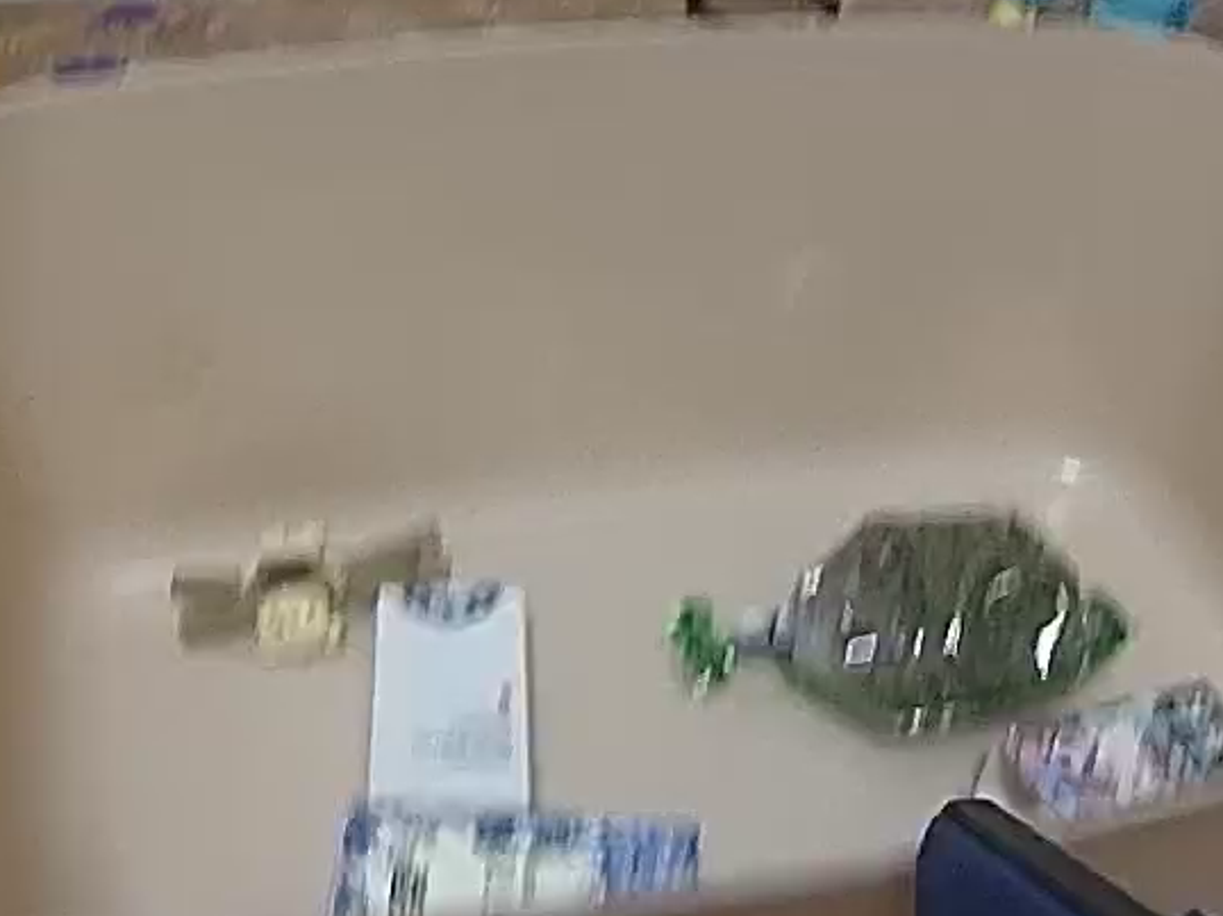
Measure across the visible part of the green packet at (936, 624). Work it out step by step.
Real span ≈ 9.6 cm
Edges: (673, 636), (1125, 616)
Apparent span = √((1125 − 673)² + (636 − 616)²) = 452 px
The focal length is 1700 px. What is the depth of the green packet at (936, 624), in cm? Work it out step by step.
Depth = focal length × real span / apparent span = 1700 × 9.6 / 452 = 36.1 cm
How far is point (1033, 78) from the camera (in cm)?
35.6
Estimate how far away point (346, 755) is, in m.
0.33
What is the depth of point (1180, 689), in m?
0.32
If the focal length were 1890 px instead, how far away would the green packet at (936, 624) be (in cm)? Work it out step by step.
Depth = focal length × real span / apparent span = 1890 × 9.6 / 452 = 40.1 cm
